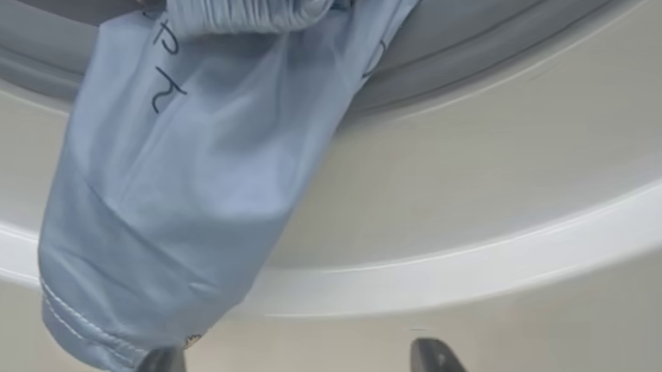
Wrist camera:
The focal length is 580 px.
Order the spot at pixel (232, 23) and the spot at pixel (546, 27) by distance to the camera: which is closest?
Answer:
spot at pixel (232, 23)
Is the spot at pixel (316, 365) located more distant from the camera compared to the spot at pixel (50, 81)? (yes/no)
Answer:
Yes.
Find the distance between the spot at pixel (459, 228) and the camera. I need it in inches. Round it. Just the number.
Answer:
9
